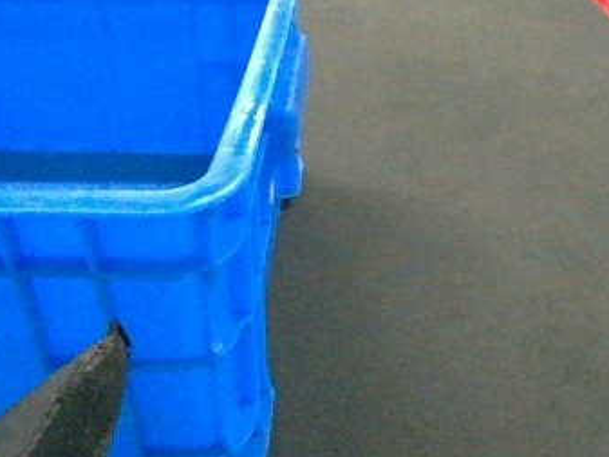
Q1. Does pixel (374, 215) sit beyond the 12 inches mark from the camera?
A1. Yes.

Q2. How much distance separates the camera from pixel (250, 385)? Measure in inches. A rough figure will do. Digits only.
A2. 13

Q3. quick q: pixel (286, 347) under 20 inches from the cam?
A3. Yes.

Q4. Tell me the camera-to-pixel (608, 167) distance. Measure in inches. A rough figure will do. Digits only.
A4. 24

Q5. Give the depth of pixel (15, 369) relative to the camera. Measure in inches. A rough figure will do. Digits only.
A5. 11

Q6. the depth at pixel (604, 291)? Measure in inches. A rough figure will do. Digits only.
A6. 18

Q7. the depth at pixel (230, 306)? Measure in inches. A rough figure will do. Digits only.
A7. 11

